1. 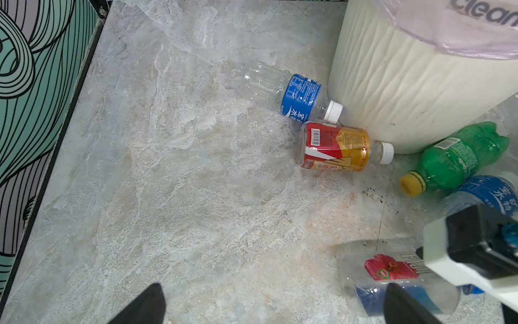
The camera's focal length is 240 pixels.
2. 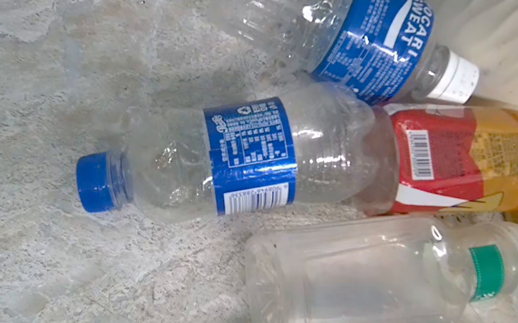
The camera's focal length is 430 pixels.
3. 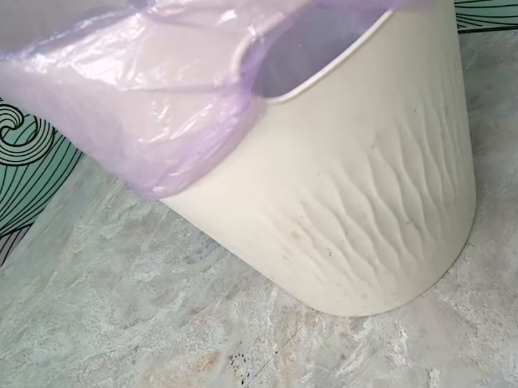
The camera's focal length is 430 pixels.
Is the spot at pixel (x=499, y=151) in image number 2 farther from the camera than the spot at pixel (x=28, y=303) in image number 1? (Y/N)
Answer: N.
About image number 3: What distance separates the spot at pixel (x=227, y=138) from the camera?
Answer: Approximately 18.3 centimeters.
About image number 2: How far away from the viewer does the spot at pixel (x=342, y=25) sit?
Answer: Approximately 24.3 centimeters.
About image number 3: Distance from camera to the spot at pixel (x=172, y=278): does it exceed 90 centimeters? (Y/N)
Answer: N.
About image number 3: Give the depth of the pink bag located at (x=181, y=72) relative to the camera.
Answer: Approximately 15.9 centimeters.
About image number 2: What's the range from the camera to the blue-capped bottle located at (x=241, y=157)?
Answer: Approximately 21.5 centimeters.
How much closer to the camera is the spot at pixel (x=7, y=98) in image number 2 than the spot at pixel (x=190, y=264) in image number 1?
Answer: 7.2 centimeters.
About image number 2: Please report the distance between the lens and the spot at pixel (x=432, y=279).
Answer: Approximately 22.9 centimeters.
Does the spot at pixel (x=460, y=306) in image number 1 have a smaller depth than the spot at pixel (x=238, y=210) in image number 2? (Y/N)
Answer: N.
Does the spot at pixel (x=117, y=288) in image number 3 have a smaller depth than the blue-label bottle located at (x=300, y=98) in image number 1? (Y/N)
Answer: N.
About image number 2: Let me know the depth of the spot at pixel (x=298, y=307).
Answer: Approximately 20.0 centimeters.
